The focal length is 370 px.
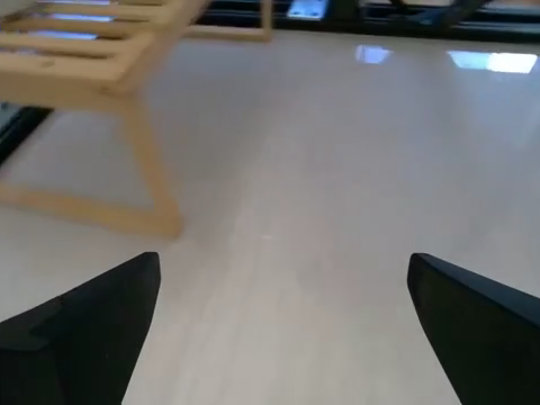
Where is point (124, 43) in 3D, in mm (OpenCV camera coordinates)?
(-95, -104, 230)

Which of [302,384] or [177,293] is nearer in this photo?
[302,384]

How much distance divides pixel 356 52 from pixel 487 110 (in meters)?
0.189

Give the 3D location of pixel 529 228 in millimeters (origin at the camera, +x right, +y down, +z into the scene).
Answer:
(227, 23, 338)

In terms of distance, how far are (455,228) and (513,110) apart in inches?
7.89

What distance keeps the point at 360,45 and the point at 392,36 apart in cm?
5.4

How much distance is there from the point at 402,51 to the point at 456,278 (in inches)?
20.24

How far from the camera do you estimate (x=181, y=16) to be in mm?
268

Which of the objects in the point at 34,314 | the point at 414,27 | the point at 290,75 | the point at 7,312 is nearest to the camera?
the point at 34,314

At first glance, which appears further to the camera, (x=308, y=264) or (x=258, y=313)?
(x=308, y=264)

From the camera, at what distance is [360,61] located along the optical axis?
51.4 centimetres

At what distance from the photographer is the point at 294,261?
1.043 feet

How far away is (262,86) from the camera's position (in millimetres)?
484

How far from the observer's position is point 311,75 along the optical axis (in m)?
0.496

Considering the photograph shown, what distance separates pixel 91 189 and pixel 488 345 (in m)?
0.382

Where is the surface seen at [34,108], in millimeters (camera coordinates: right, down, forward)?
(-308, -123, 449)

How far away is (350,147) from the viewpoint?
406 mm

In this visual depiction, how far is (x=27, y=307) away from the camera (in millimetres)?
290

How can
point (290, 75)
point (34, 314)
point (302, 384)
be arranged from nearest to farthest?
point (34, 314) → point (302, 384) → point (290, 75)

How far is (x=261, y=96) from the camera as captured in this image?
0.470 metres

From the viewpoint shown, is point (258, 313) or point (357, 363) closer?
point (357, 363)

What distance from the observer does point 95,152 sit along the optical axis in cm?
41.1

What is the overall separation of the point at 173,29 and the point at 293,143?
0.625 ft
